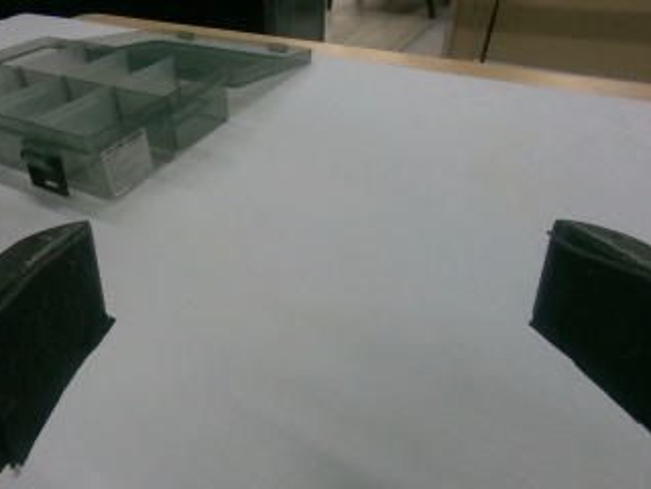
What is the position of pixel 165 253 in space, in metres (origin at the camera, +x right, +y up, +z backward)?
(-0.081, -0.005, -0.218)

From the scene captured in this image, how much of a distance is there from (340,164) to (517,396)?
0.173m

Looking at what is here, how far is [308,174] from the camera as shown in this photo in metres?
0.278

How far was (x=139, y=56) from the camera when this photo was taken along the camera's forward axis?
0.336m

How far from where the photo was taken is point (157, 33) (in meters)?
0.508

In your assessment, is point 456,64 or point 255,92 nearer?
point 255,92

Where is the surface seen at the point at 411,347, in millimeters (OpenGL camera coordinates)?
(34, -41, -179)

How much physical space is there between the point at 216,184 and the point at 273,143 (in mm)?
60

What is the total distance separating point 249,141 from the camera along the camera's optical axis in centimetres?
31.1

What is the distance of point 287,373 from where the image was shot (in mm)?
168

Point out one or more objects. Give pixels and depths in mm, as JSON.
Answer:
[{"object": "box", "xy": [74, 102], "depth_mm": 256}]

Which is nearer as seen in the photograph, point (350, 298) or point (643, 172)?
point (350, 298)

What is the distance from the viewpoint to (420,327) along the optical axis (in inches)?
7.35

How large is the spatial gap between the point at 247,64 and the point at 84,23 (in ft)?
0.991

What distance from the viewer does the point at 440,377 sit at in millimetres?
168

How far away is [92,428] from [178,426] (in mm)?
30

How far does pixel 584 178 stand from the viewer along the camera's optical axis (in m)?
0.274

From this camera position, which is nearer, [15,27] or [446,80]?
[446,80]
